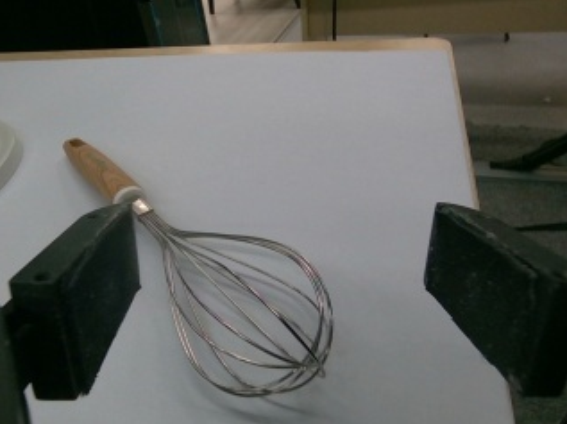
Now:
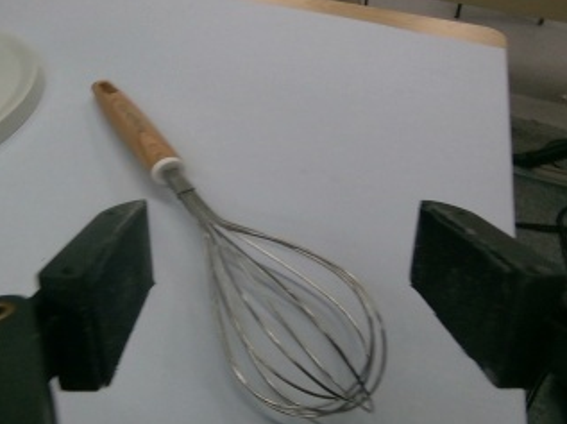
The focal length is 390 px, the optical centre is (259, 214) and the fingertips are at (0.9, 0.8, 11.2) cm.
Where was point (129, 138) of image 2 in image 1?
[94, 179]
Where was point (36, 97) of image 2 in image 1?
[15, 163]
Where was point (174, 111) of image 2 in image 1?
[139, 153]
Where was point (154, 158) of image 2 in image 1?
[114, 190]
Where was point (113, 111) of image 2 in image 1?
[80, 160]
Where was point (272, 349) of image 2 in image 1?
[228, 336]
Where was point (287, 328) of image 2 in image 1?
[242, 316]
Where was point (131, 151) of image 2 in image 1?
[97, 190]
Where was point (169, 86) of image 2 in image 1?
[134, 134]
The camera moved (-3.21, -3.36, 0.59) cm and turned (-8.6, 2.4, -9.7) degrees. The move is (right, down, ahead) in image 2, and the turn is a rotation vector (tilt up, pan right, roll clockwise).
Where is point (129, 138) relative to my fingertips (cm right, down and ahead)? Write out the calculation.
Same point in image 1: (94, 179)
Lens distortion: small
Without the rotation = (94, 179) rotated by (8.6, -2.4, 9.7) degrees = (83, 87)
Disparity in y = 87 - 138 = -51 px
Pixels from centre = 87 - 214 = -127 px
Depth = (focal length · move down - pixels from centre · move ahead) / disparity = (390 · (-3.36) - (-127) · 0.59) / (-51) = (-1310.4 - (-74.93)) / (-51) = -1235.47 / (-51) = 24.2 cm
Right of the camera = (x - centre x) · depth / focal length = (129 - 259) · 24.2 / 390 = -8.1 cm
Down from the camera = (y - centre y) · depth / focal length = (138 - 214) · 24.2 / 390 = -4.7 cm
Offset = (right, down, depth) - fingertips = (-8.1, -4.7, 24.2) - (0.9, 0.8, 11.2) = (-9.0, -5.5, 13.0) cm
Between the fingers? no
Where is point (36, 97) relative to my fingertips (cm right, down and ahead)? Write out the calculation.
Same point in image 1: (15, 163)
Lens distortion: small
Without the rotation = (15, 163) rotated by (8.6, -2.4, 9.7) degrees = (-1, 54)
Disparity in y = 54 - 97 = -43 px
Pixels from centre = 54 - 214 = -160 px
Depth = (focal length · move down - pixels from centre · move ahead) / disparity = (390 · (-3.36) - (-160) · 0.59) / (-43) = (-1310.4 - (-94.4)) / (-43) = -1216 / (-43) = 28.3 cm
Right of the camera ≈ -16.3 cm
Down from the camera ≈ -8.6 cm
Offset = (right, down, depth) - fingertips = (-16.3, -8.6, 28.3) - (0.9, 0.8, 11.2) = (-17.2, -9.4, 17.1) cm
Between the fingers? no
